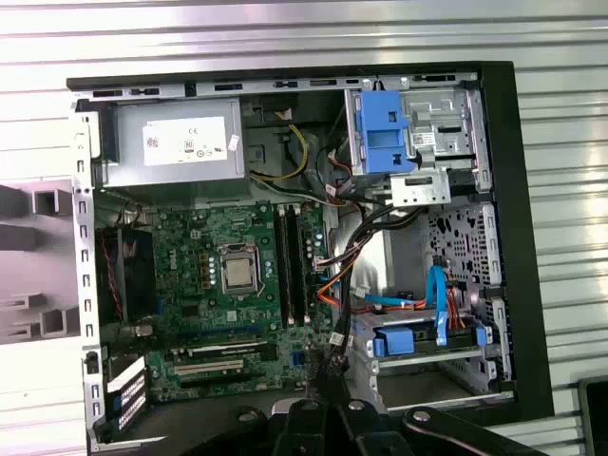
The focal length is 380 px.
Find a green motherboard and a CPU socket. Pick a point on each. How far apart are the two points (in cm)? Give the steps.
Green motherboard: at (241, 320), depth ≈ 49.4 cm
CPU socket: at (237, 256), depth ≈ 49.5 cm
Gap in the image plane ≈ 8.4 cm
Depth gap = 49.5 - 49.4 = 0.1 cm
Straight-line distance = sqrt(gap in the image plane^2 + depth gap^2) = sqrt(8.4^2 + 0.1^2) = 8.4 cm
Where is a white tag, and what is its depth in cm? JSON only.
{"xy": [336, 339], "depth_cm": 43.0}
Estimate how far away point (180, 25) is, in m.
0.38
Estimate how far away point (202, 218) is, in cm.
49.7
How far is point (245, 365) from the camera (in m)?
0.48
